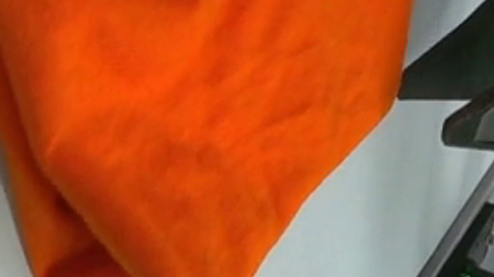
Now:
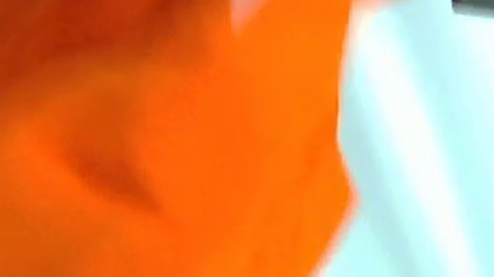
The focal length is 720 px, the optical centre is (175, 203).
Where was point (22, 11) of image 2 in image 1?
out of view
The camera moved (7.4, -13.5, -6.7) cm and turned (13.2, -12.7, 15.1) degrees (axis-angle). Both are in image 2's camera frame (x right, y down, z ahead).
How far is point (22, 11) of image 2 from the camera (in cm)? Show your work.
Match in image 1: out of view, so can't triangulate
Estimated depth ≈ 23.3 cm
